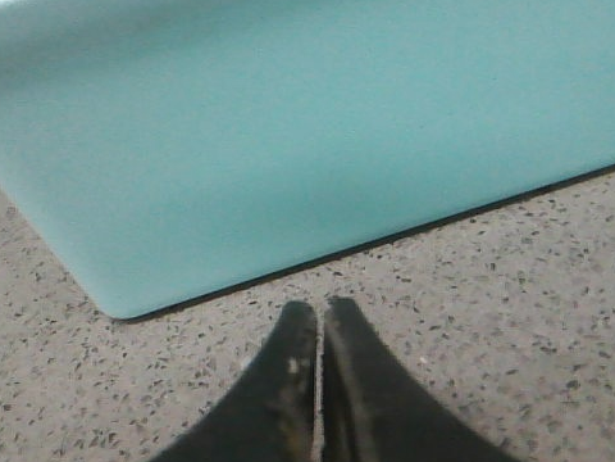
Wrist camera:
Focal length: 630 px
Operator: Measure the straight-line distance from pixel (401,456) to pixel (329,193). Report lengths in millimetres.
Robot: 117 mm.
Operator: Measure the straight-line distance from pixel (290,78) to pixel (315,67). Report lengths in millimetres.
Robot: 7 mm.
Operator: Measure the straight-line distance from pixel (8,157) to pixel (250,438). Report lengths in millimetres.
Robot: 113 mm.
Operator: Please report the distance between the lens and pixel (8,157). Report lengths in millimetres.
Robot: 152 mm.
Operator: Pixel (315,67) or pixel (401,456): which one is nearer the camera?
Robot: Pixel (401,456).
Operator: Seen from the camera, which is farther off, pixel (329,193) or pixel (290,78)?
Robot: Pixel (329,193).
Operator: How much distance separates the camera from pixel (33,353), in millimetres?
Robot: 197 mm.
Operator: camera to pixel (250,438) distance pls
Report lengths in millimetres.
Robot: 69 mm.
